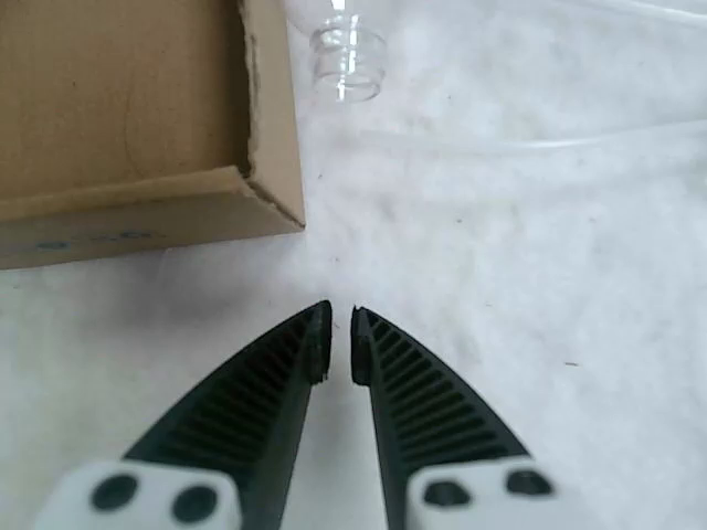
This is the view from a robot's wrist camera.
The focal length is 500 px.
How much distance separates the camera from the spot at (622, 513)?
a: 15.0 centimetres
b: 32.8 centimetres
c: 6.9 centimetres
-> a
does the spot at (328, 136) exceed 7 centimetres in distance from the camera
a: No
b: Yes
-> b
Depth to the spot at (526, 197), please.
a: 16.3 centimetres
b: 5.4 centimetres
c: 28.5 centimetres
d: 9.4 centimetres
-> a
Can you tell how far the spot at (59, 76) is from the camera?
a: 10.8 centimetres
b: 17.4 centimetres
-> b
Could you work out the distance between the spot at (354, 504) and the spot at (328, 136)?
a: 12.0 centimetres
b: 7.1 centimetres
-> a
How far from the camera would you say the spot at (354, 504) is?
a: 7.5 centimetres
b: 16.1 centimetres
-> b
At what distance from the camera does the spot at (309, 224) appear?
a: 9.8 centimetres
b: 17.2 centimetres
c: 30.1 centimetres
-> b
